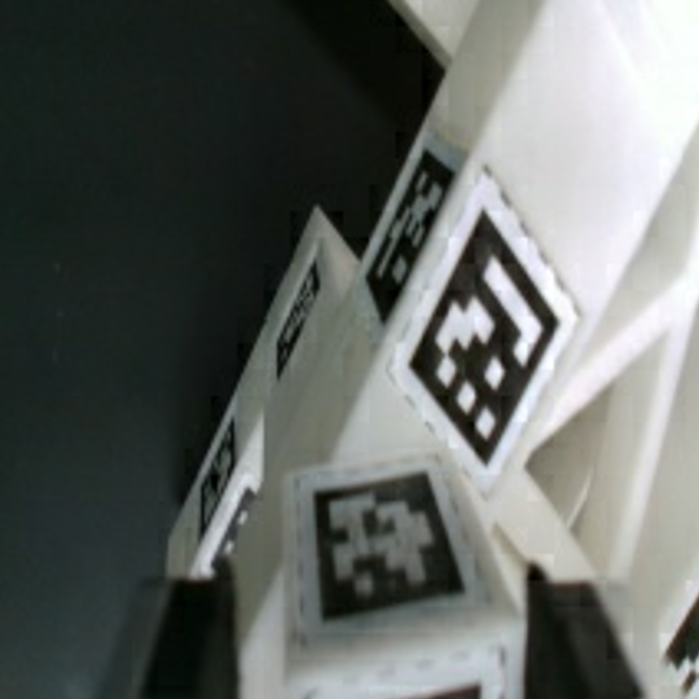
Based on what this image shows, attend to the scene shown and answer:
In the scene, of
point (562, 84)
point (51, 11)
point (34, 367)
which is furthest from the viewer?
point (34, 367)

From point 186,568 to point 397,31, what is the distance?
0.12 meters

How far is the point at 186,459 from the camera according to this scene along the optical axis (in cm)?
19.5

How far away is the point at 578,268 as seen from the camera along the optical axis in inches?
3.58

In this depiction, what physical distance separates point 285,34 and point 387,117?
3.8 cm

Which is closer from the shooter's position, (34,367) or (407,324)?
(407,324)

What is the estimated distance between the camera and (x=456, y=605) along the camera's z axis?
6.4 centimetres

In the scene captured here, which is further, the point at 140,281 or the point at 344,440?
the point at 140,281

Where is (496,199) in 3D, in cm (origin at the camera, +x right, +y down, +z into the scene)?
(2.5, -1.4, 8.7)

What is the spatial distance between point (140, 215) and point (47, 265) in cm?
3.2

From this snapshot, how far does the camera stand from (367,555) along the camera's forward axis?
75mm

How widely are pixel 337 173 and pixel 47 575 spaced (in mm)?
139

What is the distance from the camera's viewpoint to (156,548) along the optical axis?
0.659 feet

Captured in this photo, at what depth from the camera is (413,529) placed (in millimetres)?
75

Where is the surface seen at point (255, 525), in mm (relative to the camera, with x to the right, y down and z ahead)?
(-19, 20, 104)

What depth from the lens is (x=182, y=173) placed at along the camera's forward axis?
0.17 metres

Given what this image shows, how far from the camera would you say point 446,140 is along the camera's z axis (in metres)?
0.10

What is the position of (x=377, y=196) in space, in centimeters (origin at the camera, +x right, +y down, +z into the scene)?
(1.0, -3.0, 18.2)

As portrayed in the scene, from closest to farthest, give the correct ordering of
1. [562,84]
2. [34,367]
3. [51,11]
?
[562,84]
[51,11]
[34,367]

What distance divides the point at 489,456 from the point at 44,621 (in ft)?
0.61

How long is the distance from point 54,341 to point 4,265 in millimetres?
20

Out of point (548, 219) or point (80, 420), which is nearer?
point (548, 219)

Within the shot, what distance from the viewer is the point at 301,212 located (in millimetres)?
182
